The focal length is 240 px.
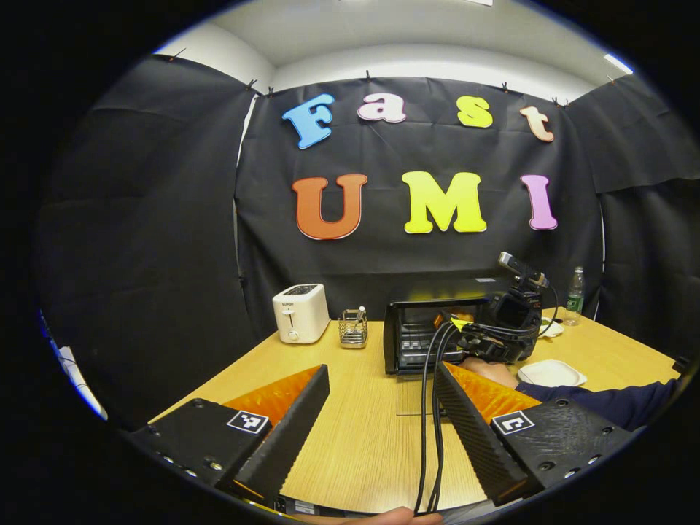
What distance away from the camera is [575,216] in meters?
0.656

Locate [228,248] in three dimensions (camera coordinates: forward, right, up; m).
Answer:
(0.871, -0.506, 0.068)

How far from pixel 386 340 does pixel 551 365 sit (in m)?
0.353

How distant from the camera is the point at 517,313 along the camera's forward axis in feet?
0.941

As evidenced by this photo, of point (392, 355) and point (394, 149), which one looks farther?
point (394, 149)

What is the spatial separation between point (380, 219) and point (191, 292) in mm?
772

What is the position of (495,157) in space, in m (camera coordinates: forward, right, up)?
(0.766, 0.605, 0.533)

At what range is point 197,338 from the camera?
0.684 metres

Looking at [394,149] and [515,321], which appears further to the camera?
[394,149]

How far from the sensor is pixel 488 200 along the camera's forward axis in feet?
2.586

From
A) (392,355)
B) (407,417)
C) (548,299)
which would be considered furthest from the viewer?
(548,299)

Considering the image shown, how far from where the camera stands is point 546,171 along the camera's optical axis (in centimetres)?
70.8

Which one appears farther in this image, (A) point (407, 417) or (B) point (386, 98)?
(B) point (386, 98)

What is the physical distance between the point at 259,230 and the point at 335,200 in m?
0.347

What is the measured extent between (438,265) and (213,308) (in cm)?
89.3

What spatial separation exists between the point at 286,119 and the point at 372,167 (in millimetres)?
532

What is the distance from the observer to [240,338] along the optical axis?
88.7 centimetres

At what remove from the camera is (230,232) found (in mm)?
877

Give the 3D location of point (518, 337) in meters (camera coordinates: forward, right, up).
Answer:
(0.255, 0.238, -0.124)

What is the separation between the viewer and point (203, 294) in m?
0.745

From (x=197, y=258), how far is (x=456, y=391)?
890mm

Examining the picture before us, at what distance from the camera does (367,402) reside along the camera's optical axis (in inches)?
13.19

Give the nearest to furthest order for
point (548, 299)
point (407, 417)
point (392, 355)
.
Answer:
point (407, 417) < point (392, 355) < point (548, 299)
